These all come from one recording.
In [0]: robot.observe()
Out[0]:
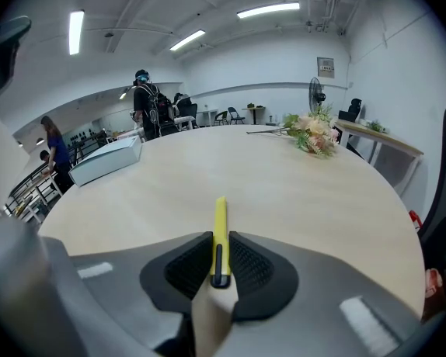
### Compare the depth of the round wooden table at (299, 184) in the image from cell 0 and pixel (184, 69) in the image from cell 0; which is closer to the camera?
the round wooden table at (299, 184) in the image from cell 0

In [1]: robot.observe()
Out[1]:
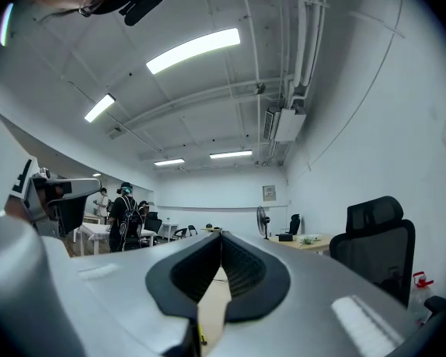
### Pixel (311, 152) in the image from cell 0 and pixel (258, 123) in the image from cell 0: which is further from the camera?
pixel (258, 123) in the image from cell 0

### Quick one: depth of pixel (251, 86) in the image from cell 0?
3.29 m

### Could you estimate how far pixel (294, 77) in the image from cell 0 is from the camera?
2.45 m

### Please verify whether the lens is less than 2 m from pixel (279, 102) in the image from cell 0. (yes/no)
no

